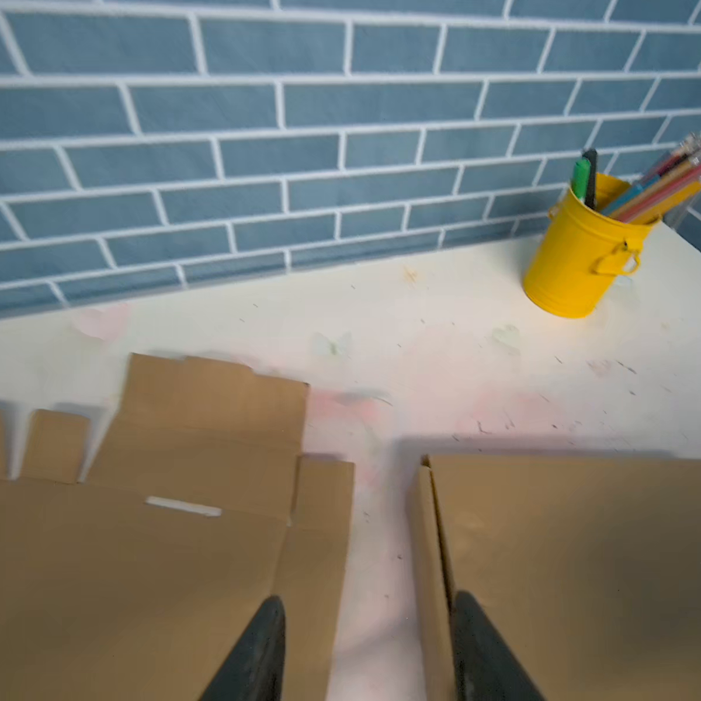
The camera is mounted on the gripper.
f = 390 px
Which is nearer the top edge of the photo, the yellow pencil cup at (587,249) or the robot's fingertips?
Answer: the yellow pencil cup at (587,249)
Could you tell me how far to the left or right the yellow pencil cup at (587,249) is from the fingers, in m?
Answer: 0.237 metres to the right
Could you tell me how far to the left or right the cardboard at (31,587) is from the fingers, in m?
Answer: 0.217 metres to the left
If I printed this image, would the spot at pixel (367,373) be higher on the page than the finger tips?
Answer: yes
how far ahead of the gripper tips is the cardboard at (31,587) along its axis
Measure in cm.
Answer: 11.6 centimetres
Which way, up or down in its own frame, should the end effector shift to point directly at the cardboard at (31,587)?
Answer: down
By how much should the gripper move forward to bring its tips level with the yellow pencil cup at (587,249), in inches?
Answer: 14.0 inches
